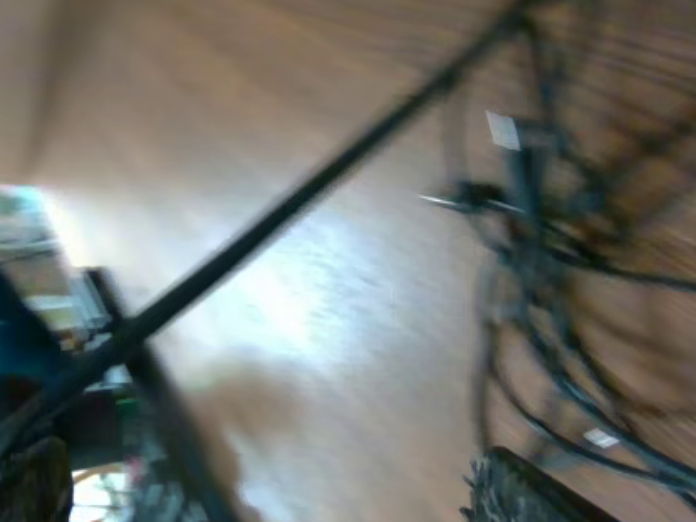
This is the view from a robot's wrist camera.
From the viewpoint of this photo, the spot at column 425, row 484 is two hundred sixty-six millimetres away.
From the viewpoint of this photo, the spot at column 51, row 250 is two thousand five hundred forty-one millimetres away.
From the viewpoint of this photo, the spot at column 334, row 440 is three hundred ten millimetres away.
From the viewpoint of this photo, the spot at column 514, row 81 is two hundred forty millimetres away.
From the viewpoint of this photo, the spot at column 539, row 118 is two hundred thirty-two millimetres away.
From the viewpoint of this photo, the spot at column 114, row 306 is five hundred twenty-eight millimetres away.
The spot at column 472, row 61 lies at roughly two hundred fifty-four millimetres from the camera.
